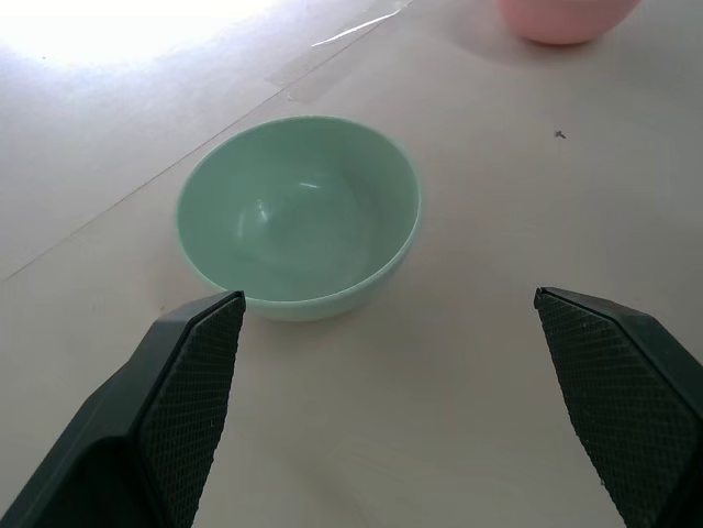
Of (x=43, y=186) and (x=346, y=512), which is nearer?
(x=346, y=512)

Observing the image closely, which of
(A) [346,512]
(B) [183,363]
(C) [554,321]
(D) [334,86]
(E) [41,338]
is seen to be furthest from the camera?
(D) [334,86]

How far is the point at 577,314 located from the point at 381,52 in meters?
0.356

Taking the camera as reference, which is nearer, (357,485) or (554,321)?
(554,321)

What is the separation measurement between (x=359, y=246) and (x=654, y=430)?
0.193 meters

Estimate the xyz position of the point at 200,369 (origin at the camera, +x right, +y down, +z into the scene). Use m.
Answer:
(-0.026, 0.018, 0.074)

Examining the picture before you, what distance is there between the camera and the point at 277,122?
25.2 centimetres

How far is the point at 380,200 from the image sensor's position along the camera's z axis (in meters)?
0.251

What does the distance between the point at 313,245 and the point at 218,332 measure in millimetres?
171

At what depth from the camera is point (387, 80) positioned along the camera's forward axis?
0.356 m

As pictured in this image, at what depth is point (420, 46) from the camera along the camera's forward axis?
0.381 m

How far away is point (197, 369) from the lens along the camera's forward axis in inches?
2.85

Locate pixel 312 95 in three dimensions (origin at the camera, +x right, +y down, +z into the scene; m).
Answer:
(-0.031, -0.139, 0.351)

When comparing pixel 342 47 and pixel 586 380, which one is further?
pixel 342 47

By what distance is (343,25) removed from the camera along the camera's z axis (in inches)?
16.24

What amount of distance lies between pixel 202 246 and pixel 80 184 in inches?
5.95

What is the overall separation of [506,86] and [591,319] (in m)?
0.312

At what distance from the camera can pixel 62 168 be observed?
320mm

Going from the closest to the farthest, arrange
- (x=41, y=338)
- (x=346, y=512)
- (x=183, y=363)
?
(x=183, y=363)
(x=346, y=512)
(x=41, y=338)

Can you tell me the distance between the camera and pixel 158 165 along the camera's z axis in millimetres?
313

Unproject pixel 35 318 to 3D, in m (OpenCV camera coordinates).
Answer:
(-0.183, 0.031, 0.248)

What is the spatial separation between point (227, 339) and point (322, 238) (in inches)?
6.62

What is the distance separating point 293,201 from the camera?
26.9 cm
